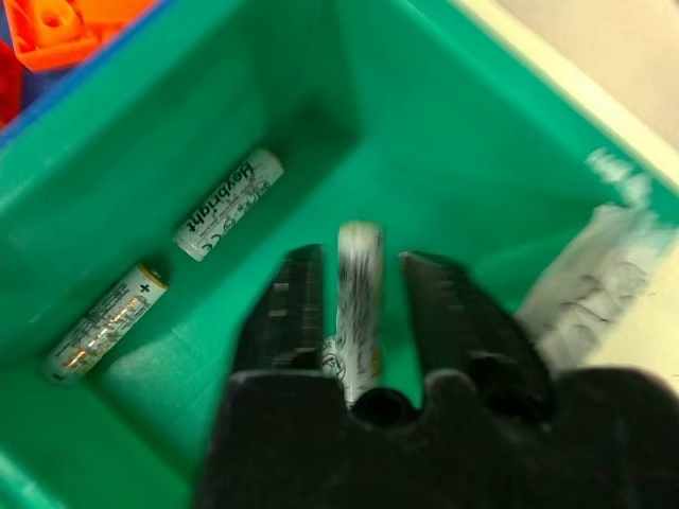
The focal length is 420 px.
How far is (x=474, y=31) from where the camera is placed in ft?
0.322

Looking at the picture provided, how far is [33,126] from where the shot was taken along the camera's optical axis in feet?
0.292

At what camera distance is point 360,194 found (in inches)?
6.87

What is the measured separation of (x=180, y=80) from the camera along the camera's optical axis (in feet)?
0.330

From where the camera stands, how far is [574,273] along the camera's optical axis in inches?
3.72

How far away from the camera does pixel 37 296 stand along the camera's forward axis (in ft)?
0.397

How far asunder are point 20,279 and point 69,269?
1.6 centimetres

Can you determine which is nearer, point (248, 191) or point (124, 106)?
point (124, 106)

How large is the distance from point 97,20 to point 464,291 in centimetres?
15.7

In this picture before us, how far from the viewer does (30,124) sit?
0.293ft

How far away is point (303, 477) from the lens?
0.157ft

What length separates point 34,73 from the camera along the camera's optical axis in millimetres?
157

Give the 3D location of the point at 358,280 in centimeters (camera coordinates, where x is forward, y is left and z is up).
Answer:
(11.2, -0.6, -0.7)

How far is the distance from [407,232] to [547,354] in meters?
0.092

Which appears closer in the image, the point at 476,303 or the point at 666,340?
the point at 476,303

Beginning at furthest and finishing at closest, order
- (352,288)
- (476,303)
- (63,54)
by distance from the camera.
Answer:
(63,54) > (352,288) > (476,303)

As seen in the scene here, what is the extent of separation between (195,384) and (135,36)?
12.1cm

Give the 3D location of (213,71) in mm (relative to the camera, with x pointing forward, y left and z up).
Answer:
(108, 31, 47)

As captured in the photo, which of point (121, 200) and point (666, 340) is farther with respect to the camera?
point (666, 340)

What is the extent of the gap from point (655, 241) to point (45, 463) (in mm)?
163

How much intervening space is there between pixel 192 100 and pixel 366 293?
2.70 inches

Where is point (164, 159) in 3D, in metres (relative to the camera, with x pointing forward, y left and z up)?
(0.118, 0.048, 0.027)

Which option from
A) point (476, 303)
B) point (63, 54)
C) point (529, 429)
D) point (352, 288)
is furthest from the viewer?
point (63, 54)
